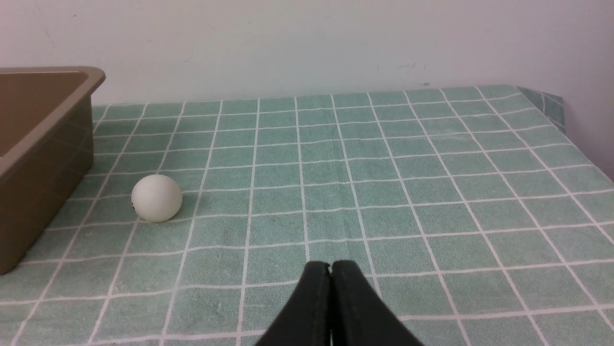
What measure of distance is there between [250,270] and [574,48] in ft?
1.69

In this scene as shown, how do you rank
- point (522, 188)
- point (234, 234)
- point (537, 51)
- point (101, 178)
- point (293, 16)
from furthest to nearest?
point (537, 51)
point (293, 16)
point (101, 178)
point (522, 188)
point (234, 234)

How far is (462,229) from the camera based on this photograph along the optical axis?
14.33 inches

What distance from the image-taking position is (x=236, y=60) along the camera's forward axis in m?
0.56

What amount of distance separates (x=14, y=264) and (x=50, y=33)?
0.31 meters

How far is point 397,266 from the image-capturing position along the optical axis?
0.33m

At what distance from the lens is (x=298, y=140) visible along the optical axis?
1.616 feet

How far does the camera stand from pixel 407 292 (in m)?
0.31

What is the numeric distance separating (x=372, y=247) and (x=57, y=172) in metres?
0.28

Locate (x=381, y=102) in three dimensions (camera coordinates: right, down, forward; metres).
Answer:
(0.084, -0.101, 0.558)

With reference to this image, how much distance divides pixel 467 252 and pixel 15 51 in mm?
564

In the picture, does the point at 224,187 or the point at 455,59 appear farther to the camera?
the point at 455,59

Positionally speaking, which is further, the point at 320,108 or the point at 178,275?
the point at 320,108

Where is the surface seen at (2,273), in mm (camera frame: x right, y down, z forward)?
(-242, 72, 336)

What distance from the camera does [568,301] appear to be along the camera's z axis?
0.991 feet

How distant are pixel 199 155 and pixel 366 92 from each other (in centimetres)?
24.7

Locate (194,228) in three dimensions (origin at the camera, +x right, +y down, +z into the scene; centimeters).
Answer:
(-10.5, 4.1, 37.5)

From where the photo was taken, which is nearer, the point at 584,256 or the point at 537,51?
the point at 584,256

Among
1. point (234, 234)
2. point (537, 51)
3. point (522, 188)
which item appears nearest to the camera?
point (234, 234)

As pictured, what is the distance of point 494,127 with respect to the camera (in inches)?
19.67

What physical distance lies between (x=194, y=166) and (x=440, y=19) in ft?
1.13

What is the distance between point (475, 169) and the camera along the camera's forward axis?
0.43 metres

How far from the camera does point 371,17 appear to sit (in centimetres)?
53.1
